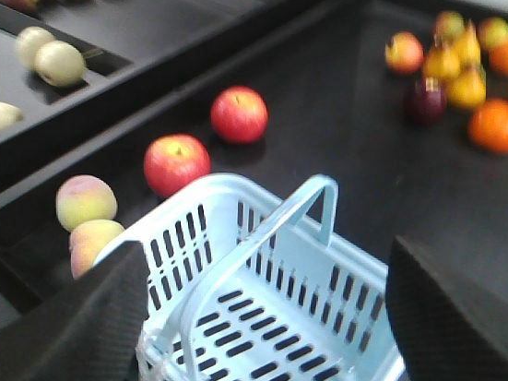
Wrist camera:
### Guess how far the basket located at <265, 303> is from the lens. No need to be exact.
Roughly 57cm.

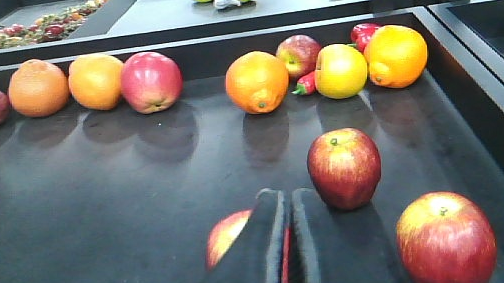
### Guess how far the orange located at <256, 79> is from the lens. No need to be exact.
Roughly 71cm.

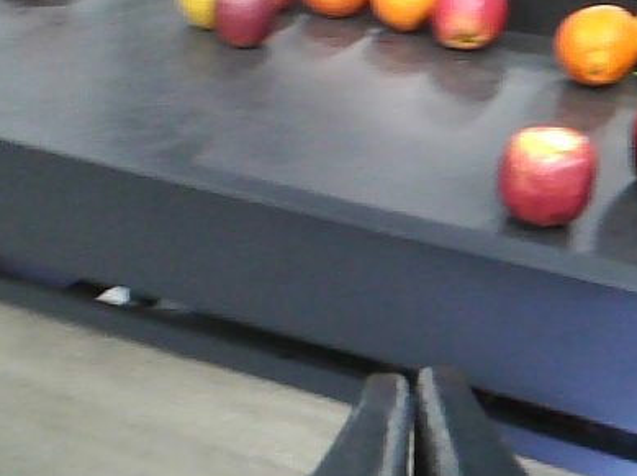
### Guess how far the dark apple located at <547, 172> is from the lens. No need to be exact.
Roughly 62cm.

